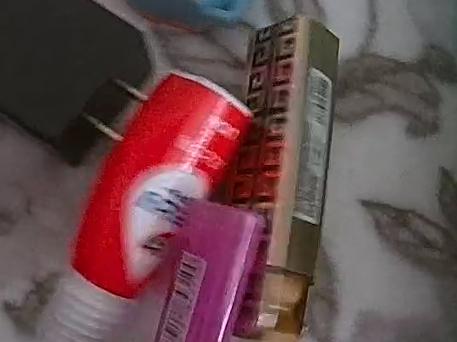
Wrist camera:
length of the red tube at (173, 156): 7cm
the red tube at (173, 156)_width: 2cm
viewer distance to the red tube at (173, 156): 12cm
